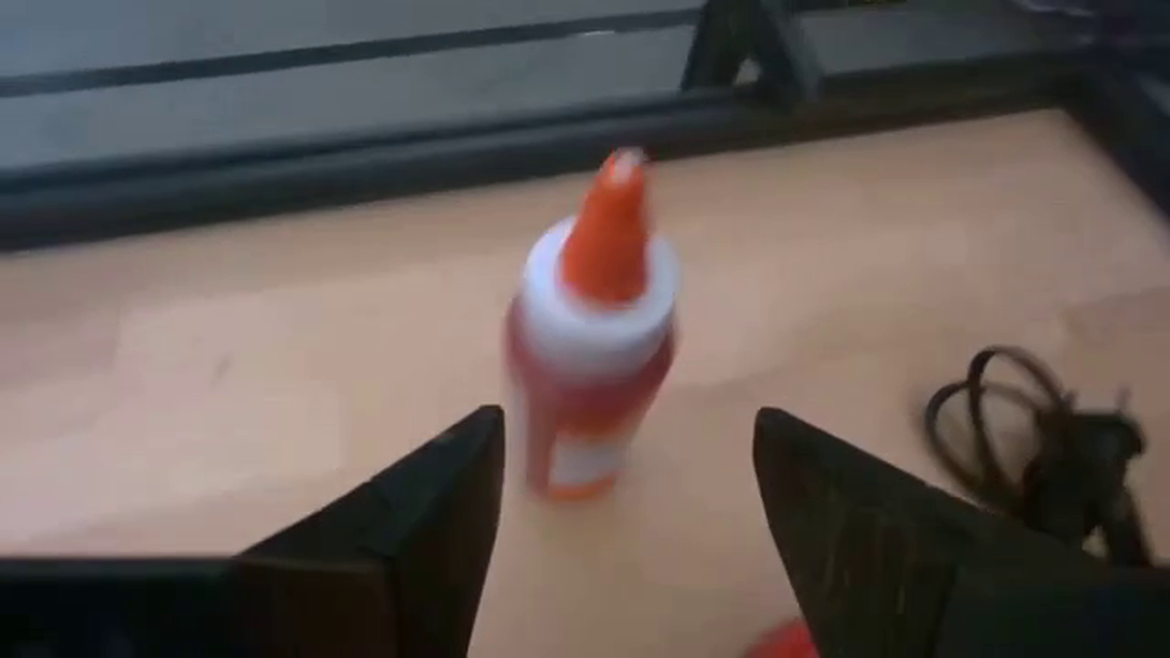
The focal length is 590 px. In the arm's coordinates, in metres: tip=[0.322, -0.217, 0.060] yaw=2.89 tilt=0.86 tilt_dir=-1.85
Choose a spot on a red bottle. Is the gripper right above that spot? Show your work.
Red bottle: at (595, 339)
Spot straight below the gripper: (612, 512)
Error right in the image: about -0.010 m
Error up in the image: about 0.010 m
Image right, in the arm's axes = (cos(yaw), sin(yaw)) = (cos(2.89), sin(2.89)) = (-0.969, 0.249)
Image up, in the arm's axes = (-sin(yaw), cos(yaw)) = (-0.249, -0.969)
Move = error right * image right + error up * image up = -0.010 * (-0.969, 0.249) + 0.010 * (-0.249, -0.969) = (0.007, -0.012) m
Goal = tip + move = (0.322, -0.217) + (0.007, -0.012) = (0.329, -0.229) m
Distance to move = sqrt(0.007^2 + (-0.012)^2) = 0.014 m
Lined up (within 0.02 m)? 0.014 < 0.02, so yes
